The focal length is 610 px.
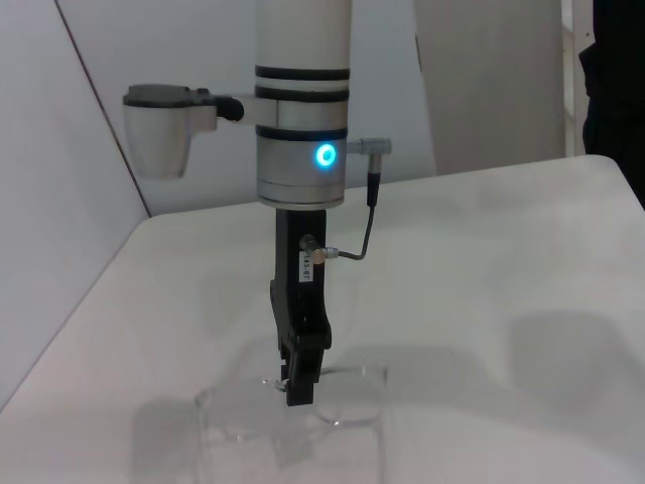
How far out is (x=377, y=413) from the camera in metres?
0.455

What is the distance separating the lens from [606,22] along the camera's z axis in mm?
941

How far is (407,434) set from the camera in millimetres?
433

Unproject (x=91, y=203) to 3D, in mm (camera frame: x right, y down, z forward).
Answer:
(-259, -48, 713)

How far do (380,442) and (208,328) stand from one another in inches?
8.85

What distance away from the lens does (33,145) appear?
623 millimetres

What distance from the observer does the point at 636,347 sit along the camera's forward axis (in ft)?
1.479

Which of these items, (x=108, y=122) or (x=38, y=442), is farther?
(x=108, y=122)

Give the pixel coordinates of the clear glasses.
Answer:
[305,411]

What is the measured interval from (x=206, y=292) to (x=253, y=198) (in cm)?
20.1

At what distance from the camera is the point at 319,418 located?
1.522 feet

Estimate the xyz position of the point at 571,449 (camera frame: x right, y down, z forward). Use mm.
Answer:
(163, 130, 394)

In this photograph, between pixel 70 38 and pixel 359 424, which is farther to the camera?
pixel 70 38

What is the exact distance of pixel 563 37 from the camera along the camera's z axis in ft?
5.051

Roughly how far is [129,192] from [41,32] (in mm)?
215

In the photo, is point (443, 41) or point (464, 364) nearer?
point (464, 364)

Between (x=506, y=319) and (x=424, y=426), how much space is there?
0.126 meters

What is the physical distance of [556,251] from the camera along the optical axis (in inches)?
22.23
